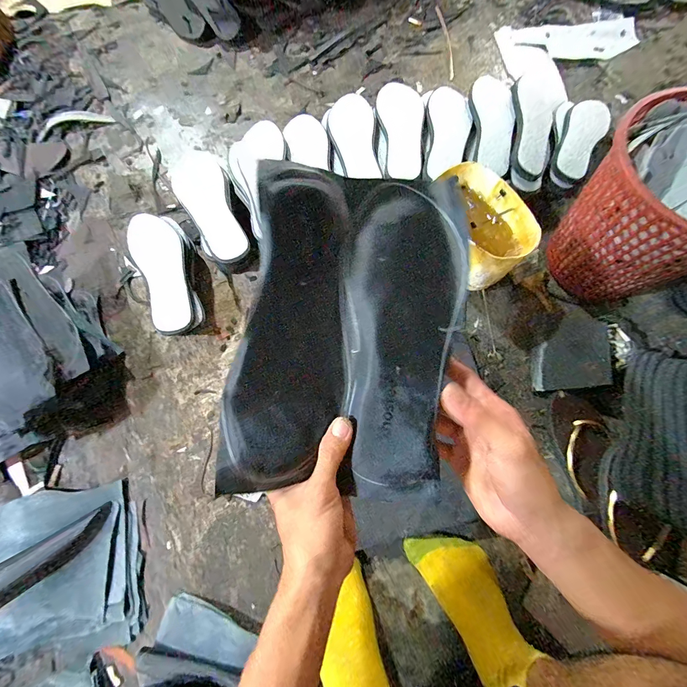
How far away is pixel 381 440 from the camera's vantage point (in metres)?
0.270

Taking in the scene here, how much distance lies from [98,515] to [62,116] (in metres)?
0.896

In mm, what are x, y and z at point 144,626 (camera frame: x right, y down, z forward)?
(-316, 451, 502)

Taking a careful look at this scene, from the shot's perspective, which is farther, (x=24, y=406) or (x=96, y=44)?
(x=96, y=44)

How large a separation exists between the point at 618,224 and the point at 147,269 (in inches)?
29.89

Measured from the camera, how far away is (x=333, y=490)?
0.819ft

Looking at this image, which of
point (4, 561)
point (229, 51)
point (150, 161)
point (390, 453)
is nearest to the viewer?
point (390, 453)

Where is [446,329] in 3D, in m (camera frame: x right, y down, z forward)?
(0.086, -0.011, 0.266)

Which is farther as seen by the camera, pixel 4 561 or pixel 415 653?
pixel 4 561

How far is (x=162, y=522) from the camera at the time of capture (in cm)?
52.1

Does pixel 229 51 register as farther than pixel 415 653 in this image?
Yes

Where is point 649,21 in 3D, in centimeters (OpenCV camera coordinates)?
(78.5, -82.7, 81.0)

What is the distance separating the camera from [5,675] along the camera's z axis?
50.3 centimetres

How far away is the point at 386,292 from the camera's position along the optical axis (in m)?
0.279

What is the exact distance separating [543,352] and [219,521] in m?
0.633

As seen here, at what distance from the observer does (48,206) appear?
705mm

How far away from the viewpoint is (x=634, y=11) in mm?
808

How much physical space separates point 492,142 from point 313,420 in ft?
2.169

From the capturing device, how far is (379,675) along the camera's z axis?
0.399 metres

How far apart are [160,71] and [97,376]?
77.9 cm

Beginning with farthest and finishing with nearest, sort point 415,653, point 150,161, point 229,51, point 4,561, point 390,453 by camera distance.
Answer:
1. point 229,51
2. point 150,161
3. point 4,561
4. point 415,653
5. point 390,453

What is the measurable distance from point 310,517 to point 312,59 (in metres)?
1.013

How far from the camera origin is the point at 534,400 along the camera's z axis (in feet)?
1.817
